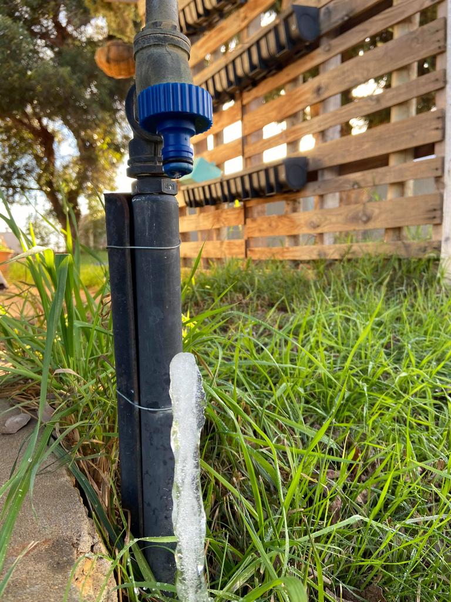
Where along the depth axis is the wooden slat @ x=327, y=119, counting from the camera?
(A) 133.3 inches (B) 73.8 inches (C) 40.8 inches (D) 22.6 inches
B
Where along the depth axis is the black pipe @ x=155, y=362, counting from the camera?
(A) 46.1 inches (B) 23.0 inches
B
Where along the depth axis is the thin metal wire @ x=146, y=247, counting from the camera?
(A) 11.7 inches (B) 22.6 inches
B
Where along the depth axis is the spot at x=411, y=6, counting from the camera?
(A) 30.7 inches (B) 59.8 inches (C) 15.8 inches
B
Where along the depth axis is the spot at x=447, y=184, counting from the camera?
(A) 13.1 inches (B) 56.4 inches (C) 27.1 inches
B
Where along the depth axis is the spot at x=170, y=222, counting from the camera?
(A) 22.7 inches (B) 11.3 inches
A
